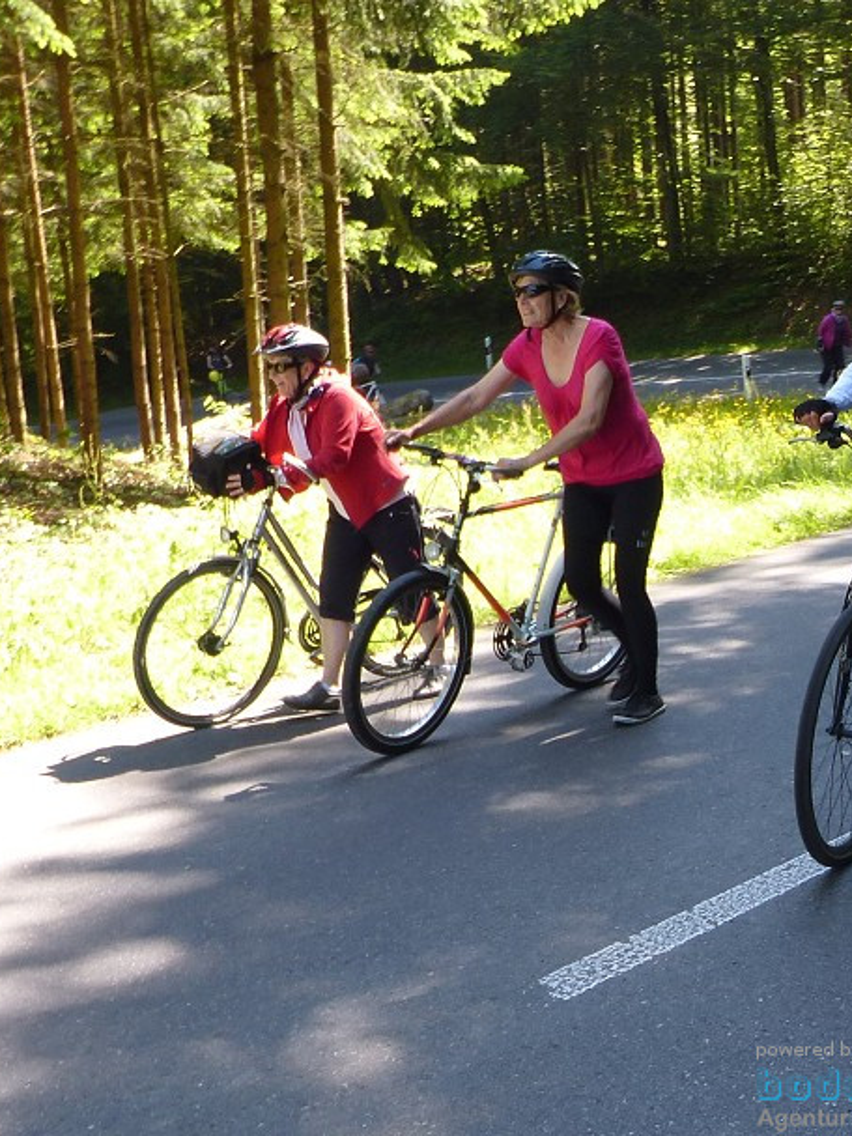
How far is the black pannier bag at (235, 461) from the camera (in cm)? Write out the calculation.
Endpoints: (191, 479), (269, 463)
Actual size: about 34.4 cm
Size in pixels = sqrt((269 - 191)^2 + (479 - 463)^2) = 80 px
Focal length: about 1560 px
Depth = focal length * actual size / size in pixels = 1560 * 34.4 / 80 = 670.8 cm
